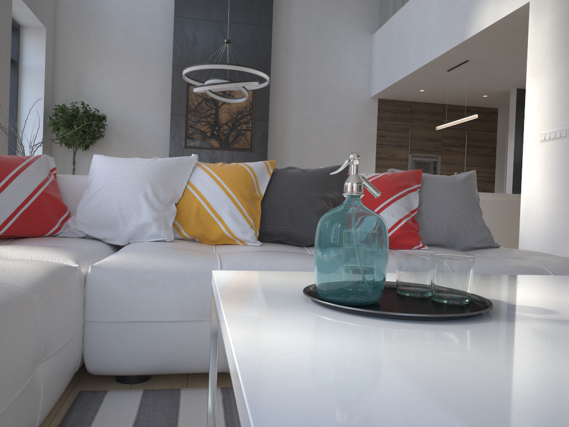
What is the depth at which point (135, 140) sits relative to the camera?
7.66 meters

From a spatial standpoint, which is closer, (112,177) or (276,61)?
(112,177)

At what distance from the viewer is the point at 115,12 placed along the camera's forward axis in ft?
24.8

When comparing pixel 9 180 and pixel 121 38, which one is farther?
pixel 121 38

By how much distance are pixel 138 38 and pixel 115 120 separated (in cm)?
132

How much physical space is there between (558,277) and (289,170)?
1.35m

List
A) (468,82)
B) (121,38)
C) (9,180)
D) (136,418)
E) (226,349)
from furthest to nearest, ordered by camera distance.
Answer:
(121,38), (468,82), (9,180), (136,418), (226,349)

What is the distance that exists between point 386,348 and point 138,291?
3.68 ft

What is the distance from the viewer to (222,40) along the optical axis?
756 centimetres

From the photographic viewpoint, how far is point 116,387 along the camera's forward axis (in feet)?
5.25

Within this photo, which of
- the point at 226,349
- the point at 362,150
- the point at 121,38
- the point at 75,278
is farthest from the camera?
the point at 362,150

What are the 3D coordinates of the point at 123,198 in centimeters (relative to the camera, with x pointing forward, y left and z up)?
(214, 70, 6)

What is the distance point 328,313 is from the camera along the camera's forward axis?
0.77 meters

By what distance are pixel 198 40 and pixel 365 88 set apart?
2849 mm

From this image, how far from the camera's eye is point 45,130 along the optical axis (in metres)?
7.11

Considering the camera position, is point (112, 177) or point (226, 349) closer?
point (226, 349)

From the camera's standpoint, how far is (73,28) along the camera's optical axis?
7.47m

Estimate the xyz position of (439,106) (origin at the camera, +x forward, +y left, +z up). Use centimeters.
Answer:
(856, -270, 186)

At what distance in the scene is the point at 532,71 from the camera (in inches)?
168

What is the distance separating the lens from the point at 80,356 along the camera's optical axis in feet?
5.00

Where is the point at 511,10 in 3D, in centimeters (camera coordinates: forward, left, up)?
(459, -212, 189)

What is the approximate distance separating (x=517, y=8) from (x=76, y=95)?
609 centimetres

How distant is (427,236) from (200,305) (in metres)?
1.31
